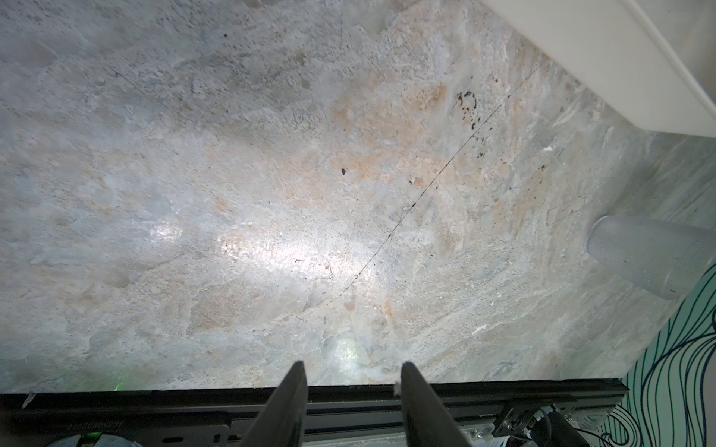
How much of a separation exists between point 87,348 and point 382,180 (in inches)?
9.59

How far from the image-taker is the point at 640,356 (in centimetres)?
51.6

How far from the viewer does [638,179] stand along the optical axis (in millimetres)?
302

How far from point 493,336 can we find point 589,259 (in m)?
0.160

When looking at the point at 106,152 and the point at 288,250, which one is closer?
the point at 106,152

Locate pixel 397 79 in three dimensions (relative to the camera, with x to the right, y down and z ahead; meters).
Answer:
(0.032, -0.100, 0.178)

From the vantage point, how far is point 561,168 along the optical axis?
0.257m

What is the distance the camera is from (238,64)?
0.148 m

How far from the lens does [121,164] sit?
14.8cm

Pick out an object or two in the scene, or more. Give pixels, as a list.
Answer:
- clear cup [651, 259]

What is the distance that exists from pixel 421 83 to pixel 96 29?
18.8 cm

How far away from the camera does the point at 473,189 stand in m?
0.233

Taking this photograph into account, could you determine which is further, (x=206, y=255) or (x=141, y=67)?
(x=206, y=255)

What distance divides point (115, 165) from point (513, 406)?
553 millimetres

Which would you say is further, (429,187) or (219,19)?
(429,187)

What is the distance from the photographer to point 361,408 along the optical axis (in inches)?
11.70

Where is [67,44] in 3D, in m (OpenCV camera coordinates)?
(-0.141, -0.086, 0.124)

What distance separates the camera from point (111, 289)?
0.170 m
